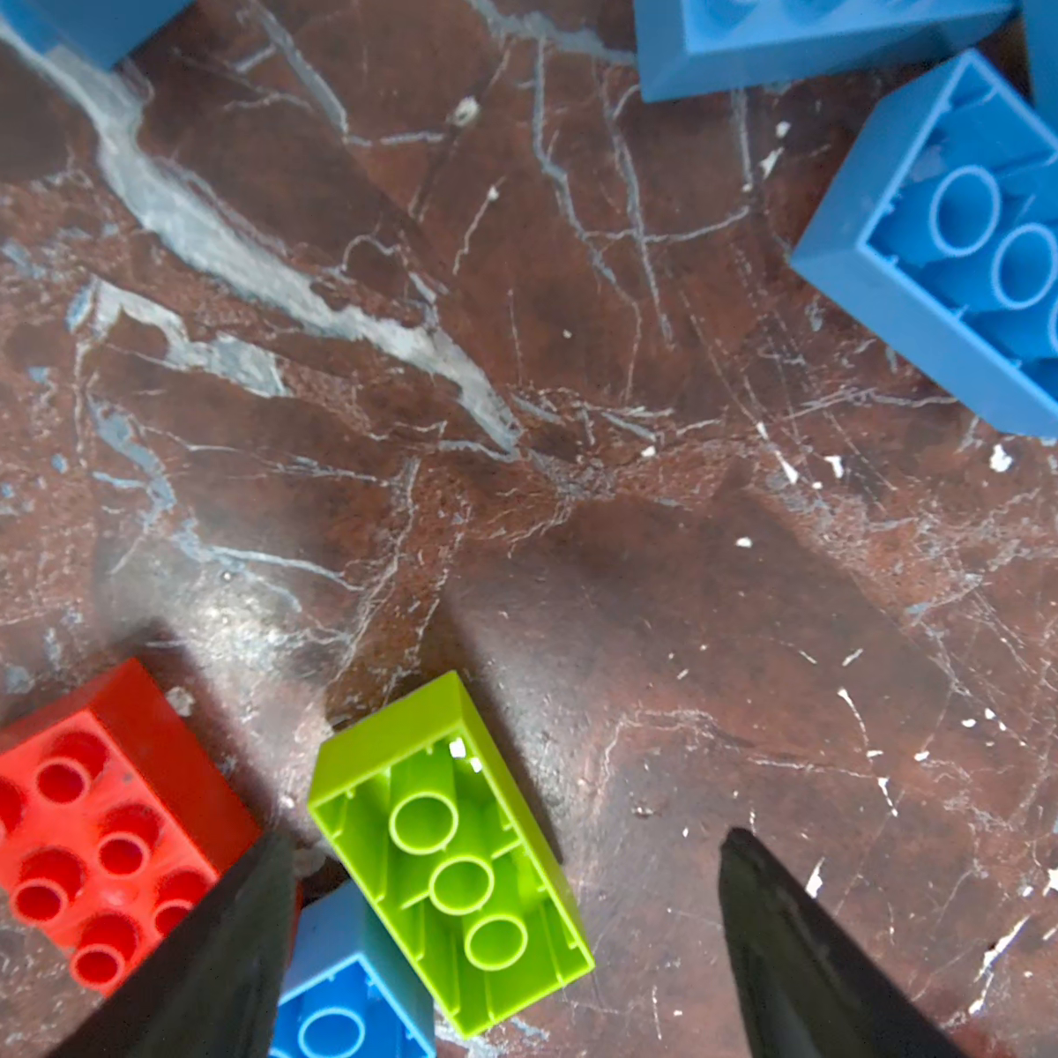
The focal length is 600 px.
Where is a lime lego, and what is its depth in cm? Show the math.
Pixel: (451, 856)
Opposite edges: (370, 717), (528, 1005)
Apparent span = √((528 − 370)² + (1005 − 717)²) = 328 px
Actual span ≈ 6.8 cm
Depth = focal length × actual span ÷ apparent span = 600 × 6.8 ÷ 328 = 12.4 cm
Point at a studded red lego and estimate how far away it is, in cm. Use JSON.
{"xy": [90, 825], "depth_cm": 10.6}
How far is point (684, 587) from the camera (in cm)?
13.4
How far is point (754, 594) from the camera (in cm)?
13.7
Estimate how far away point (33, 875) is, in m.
0.102
